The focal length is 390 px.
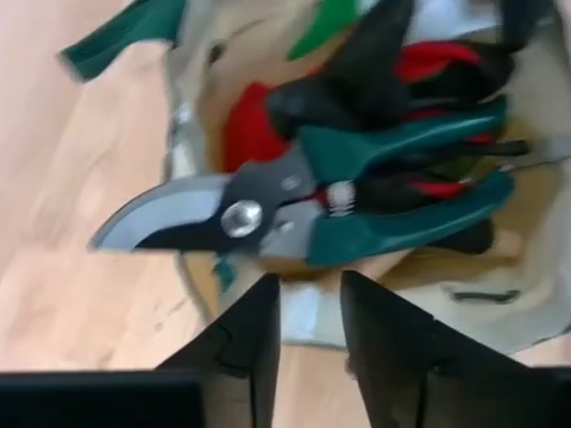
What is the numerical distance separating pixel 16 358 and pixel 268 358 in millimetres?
258

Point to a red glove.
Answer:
[243,125]

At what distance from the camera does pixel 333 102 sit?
0.460 feet

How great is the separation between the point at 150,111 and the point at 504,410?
29.7 cm

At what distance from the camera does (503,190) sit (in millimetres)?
144

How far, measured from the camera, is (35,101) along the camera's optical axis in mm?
291

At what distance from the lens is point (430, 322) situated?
0.241ft

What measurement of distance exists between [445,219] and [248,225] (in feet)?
0.230

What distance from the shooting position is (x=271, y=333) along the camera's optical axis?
0.078 m

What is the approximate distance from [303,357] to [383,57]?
0.193 meters

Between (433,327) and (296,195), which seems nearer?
(433,327)

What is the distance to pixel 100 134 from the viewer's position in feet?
0.939

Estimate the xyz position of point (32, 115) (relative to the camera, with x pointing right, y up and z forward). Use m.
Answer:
(-0.195, 0.076, 0.288)

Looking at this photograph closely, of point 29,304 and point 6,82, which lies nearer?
point 29,304

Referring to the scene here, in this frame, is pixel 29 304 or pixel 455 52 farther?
pixel 29 304

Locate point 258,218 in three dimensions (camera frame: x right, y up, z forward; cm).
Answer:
(-0.9, -0.1, 13.4)

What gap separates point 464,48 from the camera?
0.141 metres

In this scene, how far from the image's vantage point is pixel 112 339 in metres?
0.254
